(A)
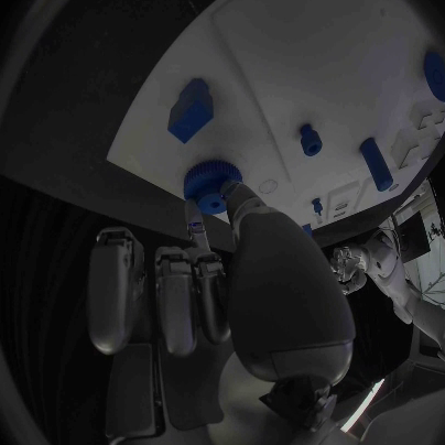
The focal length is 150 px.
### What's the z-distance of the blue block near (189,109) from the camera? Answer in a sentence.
In camera coordinates, the blue block near (189,109) has a depth of 61 mm.

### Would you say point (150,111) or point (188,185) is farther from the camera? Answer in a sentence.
Comparing point (150,111) with point (188,185), the object at greater depth is point (188,185).

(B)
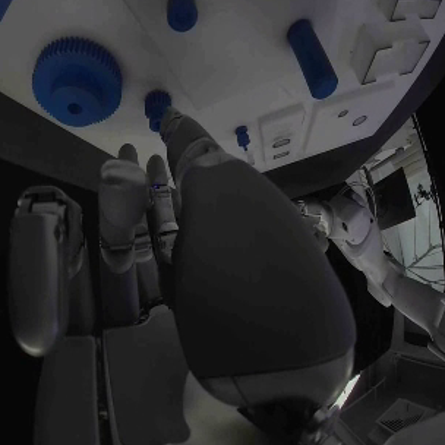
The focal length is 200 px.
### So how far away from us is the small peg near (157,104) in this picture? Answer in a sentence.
In this image, the depth of the small peg near (157,104) is roughly 130 mm.

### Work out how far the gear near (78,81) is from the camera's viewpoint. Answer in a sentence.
The gear near (78,81) sits 81 mm from the camera.

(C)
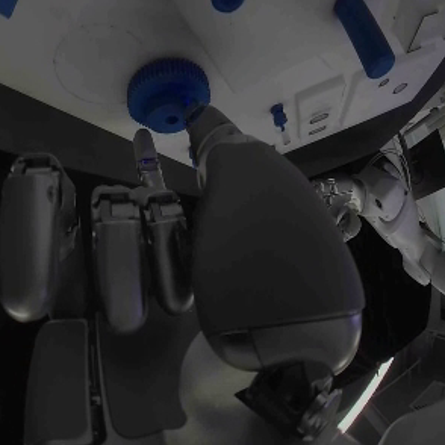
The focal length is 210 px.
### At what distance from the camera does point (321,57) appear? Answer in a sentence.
As far as I can tell, point (321,57) is 130 mm from the camera.

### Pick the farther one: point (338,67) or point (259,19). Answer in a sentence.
In terms of distance to the camera, between point (338,67) and point (259,19) the larger belongs to point (338,67).

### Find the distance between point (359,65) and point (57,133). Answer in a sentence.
The 3D distance between point (359,65) and point (57,133) comes to 288 mm.

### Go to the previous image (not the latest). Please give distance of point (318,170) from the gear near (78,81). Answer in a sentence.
The distance separating point (318,170) and the gear near (78,81) is roughly 478 mm.

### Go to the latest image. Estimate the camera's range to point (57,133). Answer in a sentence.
Point (57,133) appears at a camera distance of 135 mm.

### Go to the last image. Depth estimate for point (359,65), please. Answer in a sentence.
From the lens, point (359,65) is about 145 mm away.

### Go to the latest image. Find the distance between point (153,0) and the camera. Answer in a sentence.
The z-distance from the camera to point (153,0) is 67 mm.

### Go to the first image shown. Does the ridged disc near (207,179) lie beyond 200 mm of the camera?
No

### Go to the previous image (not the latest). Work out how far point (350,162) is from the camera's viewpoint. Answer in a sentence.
In camera coordinates, point (350,162) has a depth of 434 mm.

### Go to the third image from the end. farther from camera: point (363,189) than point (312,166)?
Yes

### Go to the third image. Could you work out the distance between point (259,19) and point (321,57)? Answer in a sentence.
As the crow flies, point (259,19) to point (321,57) is 85 mm.

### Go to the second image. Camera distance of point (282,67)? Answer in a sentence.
From the lens, point (282,67) is about 117 mm away.

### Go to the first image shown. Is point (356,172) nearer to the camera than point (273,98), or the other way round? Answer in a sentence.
Between point (273,98) and point (356,172), the one closer to the camera is point (273,98).

